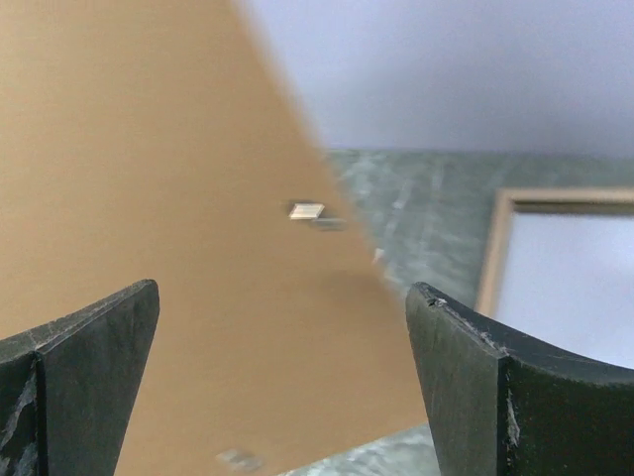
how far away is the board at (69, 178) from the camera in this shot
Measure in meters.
0.205 m

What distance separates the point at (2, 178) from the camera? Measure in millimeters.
206 mm

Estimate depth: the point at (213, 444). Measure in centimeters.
23.6 cm

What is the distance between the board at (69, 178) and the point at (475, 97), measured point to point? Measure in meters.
0.444 m

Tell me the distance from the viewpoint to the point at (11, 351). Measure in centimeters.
8.3 cm

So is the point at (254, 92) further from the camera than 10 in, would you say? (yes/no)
no

